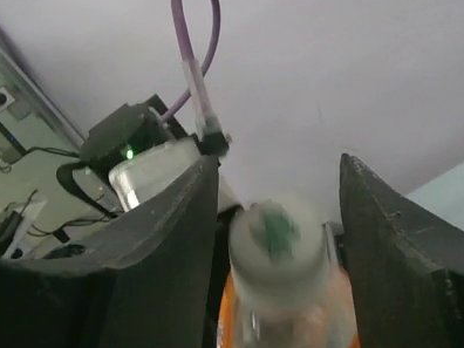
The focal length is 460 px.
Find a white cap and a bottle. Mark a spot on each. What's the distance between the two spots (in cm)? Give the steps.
White cap: at (275, 244), depth: about 13.5 cm
Bottle: at (286, 322), depth: about 13.8 cm
Gap across the image: about 2.5 cm
Depth gap = 13.8 - 13.5 = 0.3 cm
Total distance = sqrt(gap across the image^2 + depth gap^2) = sqrt(2.5^2 + 0.3^2) = 2.5 cm
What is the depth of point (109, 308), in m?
0.058
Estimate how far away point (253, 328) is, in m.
0.142
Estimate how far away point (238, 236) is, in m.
0.139
